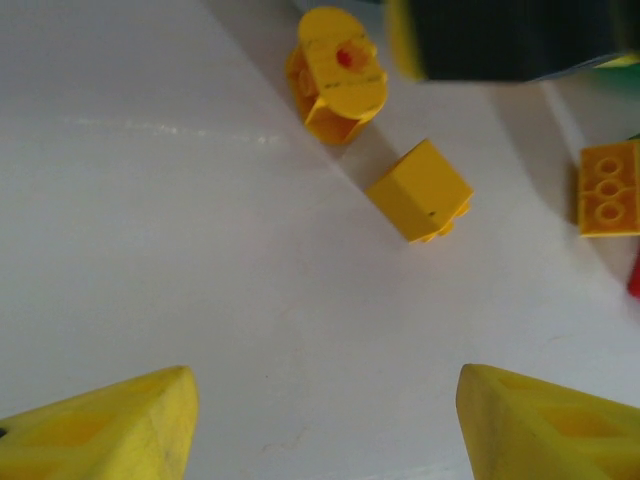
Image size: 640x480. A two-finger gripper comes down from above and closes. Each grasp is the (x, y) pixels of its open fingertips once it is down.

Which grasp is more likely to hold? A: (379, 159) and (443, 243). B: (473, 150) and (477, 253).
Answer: A

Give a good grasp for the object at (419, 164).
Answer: [[407, 143], [407, 252]]

